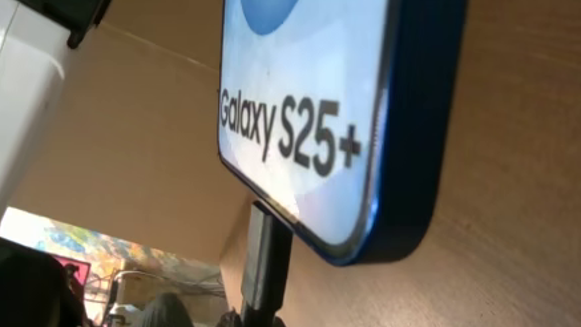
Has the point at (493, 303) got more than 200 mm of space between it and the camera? Yes.
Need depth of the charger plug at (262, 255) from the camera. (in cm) Approx. 8.9 cm.
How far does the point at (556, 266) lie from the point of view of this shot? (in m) Approx. 0.305 m.
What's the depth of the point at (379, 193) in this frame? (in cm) Approx. 4.9 cm.
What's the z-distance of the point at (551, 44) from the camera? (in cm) Approx. 37.2 cm.
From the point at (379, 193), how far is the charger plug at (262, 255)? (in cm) Approx. 4.6 cm.
